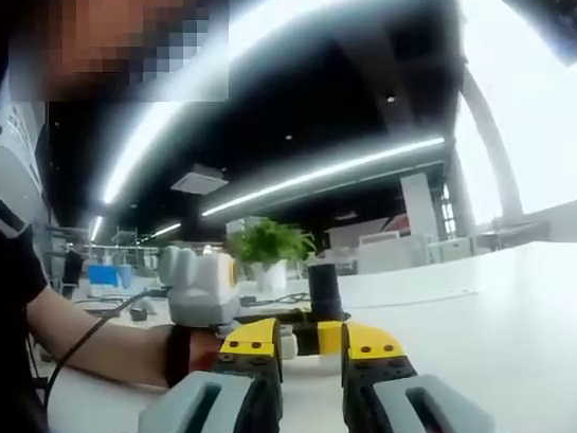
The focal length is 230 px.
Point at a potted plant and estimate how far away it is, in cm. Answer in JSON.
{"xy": [265, 245], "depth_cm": 92.0}
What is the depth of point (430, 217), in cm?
465.0
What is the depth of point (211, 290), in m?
0.171
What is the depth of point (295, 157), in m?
3.952
